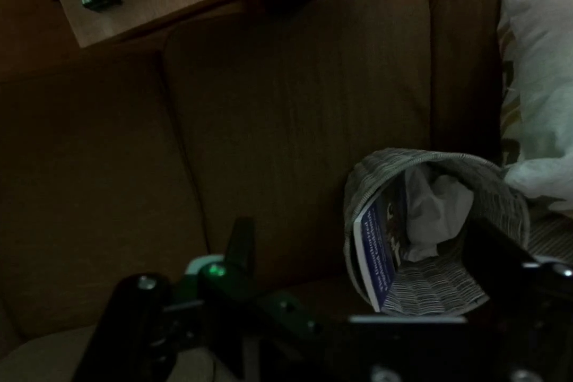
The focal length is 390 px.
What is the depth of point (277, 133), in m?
0.814
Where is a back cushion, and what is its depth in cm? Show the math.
Position in the image: (300, 88)
Endpoints: (190, 163), (429, 118)
Span in pixels = √((429 - 190)² + (163 - 118)²) = 243 px
Real span ≈ 51.2 cm
Distance from the camera = focal length · real span / span in pixels = 390 · 51.2 / 243 = 82.2 cm
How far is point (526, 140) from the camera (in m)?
0.578
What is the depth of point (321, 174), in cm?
83.2
